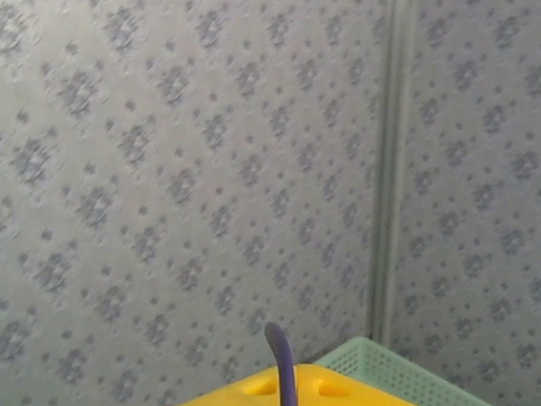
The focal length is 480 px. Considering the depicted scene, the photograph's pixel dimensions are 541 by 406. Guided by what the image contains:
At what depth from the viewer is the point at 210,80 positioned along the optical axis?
0.624 meters

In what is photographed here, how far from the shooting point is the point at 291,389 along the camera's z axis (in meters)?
0.076

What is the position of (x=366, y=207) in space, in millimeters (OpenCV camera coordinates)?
(187, 8, 916)

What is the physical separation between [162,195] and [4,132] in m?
0.195

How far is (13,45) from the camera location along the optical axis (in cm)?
47.1

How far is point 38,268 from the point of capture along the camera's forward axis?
0.535 m

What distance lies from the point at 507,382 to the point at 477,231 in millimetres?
281

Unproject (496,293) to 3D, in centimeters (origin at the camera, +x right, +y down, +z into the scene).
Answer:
(39.4, 15.6, 80.2)

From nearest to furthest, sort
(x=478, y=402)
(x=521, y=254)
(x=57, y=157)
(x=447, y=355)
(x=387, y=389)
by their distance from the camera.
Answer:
(x=57, y=157) < (x=478, y=402) < (x=521, y=254) < (x=387, y=389) < (x=447, y=355)

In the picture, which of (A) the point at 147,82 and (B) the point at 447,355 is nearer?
(A) the point at 147,82

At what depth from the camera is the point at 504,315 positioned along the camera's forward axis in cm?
79.9

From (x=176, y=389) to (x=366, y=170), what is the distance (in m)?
0.501

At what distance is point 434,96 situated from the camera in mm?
809

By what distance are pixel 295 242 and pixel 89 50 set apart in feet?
1.431

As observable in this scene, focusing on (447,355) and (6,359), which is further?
(447,355)

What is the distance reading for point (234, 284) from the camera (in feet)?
2.415

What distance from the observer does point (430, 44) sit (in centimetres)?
79.4

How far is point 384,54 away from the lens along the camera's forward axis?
2.743 feet

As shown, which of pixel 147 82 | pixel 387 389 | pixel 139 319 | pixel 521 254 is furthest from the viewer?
pixel 387 389

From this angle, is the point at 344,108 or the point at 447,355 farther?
the point at 447,355

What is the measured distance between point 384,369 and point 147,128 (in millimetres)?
584

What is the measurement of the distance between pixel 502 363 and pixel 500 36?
1.818ft

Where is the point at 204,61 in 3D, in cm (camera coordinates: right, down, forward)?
(-8.3, -18.0, 61.0)
